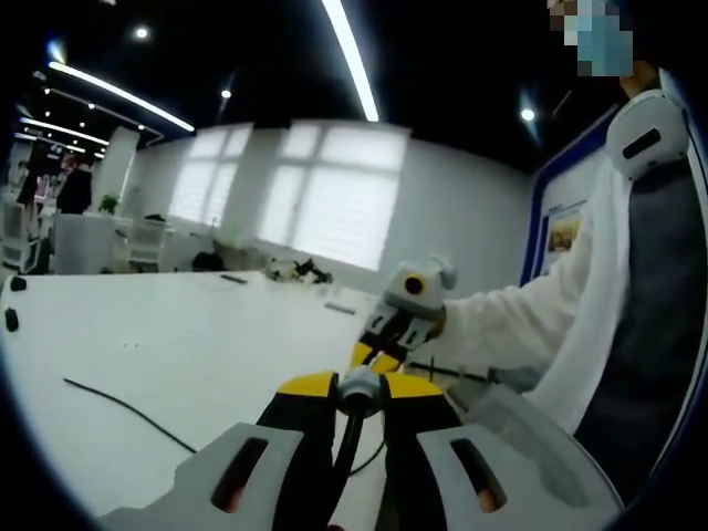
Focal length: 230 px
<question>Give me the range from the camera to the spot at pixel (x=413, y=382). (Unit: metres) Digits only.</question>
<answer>0.09</answer>
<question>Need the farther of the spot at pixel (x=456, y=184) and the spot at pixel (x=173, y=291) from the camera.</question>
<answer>spot at pixel (x=456, y=184)</answer>
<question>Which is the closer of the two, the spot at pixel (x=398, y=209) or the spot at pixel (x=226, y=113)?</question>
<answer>spot at pixel (x=398, y=209)</answer>
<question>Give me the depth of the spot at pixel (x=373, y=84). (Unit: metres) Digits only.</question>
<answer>2.01</answer>
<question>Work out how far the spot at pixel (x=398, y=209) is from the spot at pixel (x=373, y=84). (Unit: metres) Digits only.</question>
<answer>1.49</answer>
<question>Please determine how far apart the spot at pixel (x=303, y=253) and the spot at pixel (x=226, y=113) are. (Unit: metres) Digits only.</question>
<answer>2.85</answer>
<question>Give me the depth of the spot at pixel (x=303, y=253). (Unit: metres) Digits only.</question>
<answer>2.65</answer>
